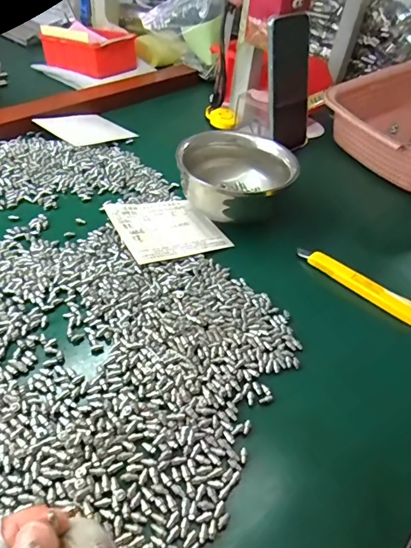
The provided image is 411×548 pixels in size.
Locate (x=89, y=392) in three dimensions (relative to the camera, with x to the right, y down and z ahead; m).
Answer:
(-0.082, 0.084, 0.296)

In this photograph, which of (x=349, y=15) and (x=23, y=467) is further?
(x=349, y=15)

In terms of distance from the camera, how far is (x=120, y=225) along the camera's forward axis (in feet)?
1.345

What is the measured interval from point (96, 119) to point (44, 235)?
26.3 centimetres

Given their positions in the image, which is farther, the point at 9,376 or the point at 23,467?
the point at 9,376

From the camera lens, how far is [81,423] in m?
0.277

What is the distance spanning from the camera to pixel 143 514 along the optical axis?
0.242 m

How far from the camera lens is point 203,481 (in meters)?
0.258

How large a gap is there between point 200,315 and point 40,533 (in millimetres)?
208

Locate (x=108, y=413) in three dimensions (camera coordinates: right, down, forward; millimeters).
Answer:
(-66, 95, 285)

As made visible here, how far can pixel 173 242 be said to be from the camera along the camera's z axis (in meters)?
0.413

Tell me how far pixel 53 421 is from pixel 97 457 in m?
0.040

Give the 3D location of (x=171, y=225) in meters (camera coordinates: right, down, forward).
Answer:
(-0.035, -0.051, 0.434)

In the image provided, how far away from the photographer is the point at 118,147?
1.807 feet

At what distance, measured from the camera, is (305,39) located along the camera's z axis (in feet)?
1.742

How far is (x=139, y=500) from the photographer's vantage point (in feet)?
0.811

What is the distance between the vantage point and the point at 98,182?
48.5 cm

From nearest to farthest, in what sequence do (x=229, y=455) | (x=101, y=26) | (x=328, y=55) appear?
(x=229, y=455) → (x=101, y=26) → (x=328, y=55)

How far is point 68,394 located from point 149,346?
6.8 centimetres

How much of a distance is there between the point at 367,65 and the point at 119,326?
0.722m

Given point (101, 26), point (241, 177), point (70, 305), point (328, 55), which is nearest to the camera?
point (70, 305)

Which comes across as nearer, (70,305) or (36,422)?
(36,422)

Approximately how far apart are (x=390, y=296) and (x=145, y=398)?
0.798ft
